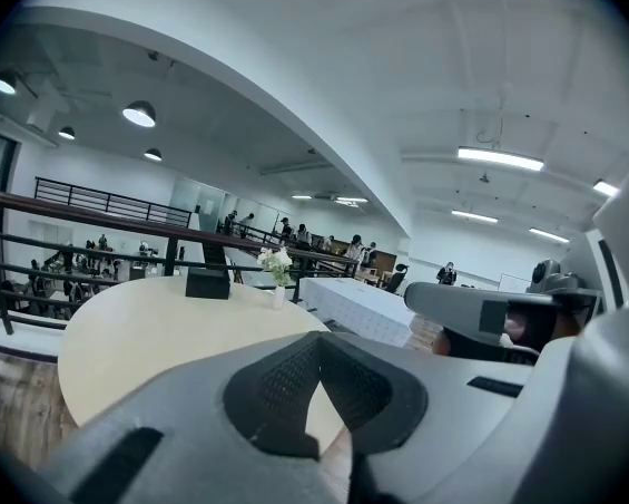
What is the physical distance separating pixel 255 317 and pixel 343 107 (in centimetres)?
212.7

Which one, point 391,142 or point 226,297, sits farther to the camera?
point 391,142

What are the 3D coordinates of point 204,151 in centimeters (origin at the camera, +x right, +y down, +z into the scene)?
(-345.4, -314.0, 424.1)

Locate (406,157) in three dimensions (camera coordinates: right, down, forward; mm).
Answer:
(1836, -1873, 2832)

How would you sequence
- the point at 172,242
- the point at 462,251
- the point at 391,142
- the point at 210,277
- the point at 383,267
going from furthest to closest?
1. the point at 383,267
2. the point at 462,251
3. the point at 391,142
4. the point at 172,242
5. the point at 210,277

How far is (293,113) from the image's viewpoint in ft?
3.65

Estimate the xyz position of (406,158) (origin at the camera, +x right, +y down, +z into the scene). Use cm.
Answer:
(184.3, -185.7, 284.8)

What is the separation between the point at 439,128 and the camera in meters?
1.90

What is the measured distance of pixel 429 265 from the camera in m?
4.62

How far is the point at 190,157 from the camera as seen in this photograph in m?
4.03

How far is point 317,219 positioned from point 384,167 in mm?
3846

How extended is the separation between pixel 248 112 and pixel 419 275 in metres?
6.23

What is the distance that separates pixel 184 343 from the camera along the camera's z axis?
387 millimetres

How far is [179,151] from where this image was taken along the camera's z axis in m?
3.73

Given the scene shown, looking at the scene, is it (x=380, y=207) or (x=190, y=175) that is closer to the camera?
(x=380, y=207)

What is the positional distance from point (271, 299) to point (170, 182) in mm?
5782

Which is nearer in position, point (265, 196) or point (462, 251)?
point (462, 251)

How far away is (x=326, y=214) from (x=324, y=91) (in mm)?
4902

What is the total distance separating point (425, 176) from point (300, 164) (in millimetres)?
3444

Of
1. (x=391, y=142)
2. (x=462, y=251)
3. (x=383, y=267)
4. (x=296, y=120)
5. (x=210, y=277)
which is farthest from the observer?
(x=383, y=267)

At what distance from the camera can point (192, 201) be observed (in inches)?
186.60

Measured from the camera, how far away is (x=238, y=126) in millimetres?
3254

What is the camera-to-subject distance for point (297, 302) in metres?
1.69
